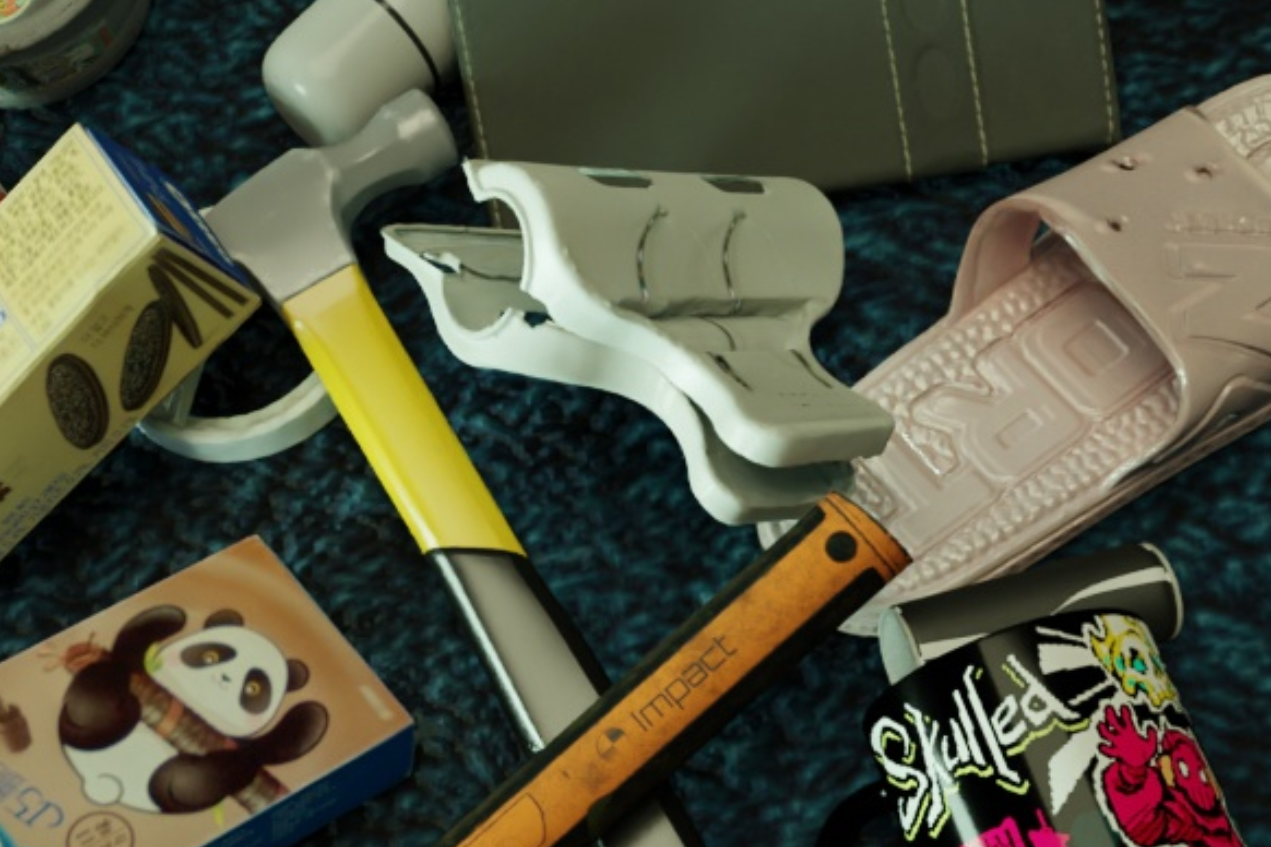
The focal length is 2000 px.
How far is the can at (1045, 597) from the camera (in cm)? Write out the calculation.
Endpoints: (877, 633), (1181, 587)
Physical size ~ 8.9 cm
Size in pixels = sqrt((1181 - 877)**2 + (633 - 587)**2) = 307 px
Distance = focal length * physical size / size in pixels = 2000 * 8.9 / 307 = 58.0 cm
